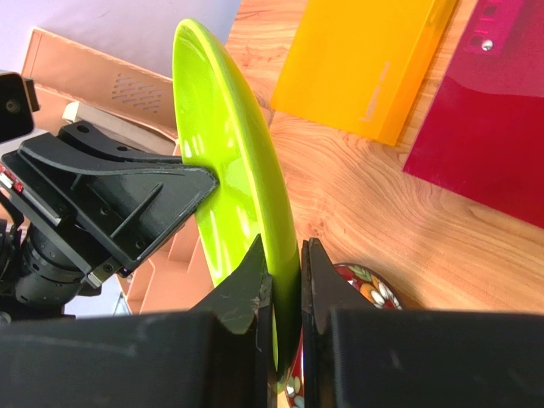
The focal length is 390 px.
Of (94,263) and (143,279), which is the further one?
(143,279)

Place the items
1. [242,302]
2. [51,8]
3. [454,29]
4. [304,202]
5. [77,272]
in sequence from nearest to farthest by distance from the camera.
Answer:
[242,302] → [77,272] → [454,29] → [304,202] → [51,8]

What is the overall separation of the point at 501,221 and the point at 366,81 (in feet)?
0.60

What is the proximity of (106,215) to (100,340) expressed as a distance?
0.764ft

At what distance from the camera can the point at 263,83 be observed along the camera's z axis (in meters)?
0.57

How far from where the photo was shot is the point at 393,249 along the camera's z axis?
0.33 m

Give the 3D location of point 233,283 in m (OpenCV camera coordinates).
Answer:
(-0.009, 0.019, 0.097)

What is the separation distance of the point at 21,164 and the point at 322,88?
0.31 meters

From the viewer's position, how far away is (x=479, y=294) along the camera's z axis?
0.27 metres

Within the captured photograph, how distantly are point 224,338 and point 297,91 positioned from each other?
476 millimetres

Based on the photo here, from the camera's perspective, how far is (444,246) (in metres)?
0.29

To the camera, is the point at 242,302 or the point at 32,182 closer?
the point at 242,302

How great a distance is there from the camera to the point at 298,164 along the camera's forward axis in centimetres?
46.2

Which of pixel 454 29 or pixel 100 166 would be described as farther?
pixel 454 29

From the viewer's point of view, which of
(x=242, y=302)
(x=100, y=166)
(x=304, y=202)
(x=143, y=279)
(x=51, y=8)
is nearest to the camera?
(x=242, y=302)

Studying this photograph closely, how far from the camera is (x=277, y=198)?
0.10 meters

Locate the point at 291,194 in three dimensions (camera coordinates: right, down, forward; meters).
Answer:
(0.024, -0.012, 0.463)

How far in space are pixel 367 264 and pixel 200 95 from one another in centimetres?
22.6

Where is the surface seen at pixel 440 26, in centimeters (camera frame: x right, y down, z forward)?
(14.6, -15.4, 32.8)

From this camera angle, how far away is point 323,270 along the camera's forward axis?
0.10m

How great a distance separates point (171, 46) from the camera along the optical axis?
0.73 metres

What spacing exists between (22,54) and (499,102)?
2.297 ft

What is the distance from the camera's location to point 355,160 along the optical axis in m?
0.39
